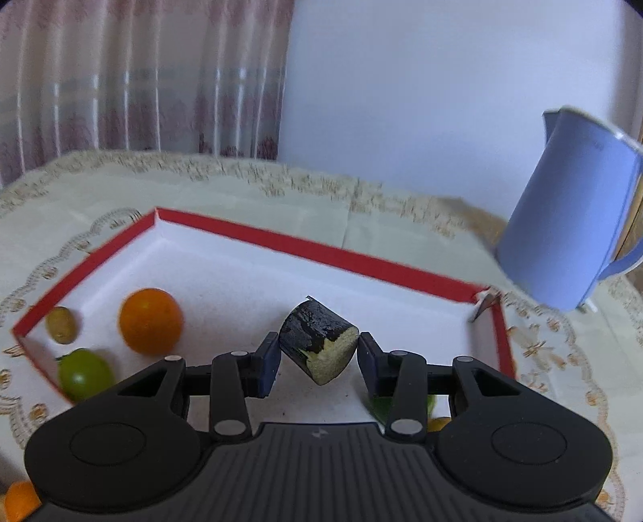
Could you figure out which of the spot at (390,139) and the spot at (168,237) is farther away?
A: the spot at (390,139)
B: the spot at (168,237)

A: the spot at (390,139)

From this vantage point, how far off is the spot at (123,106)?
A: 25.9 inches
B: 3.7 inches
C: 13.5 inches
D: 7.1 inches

A: 25.9 inches

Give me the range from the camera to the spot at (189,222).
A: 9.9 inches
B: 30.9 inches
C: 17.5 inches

A: 9.9 inches

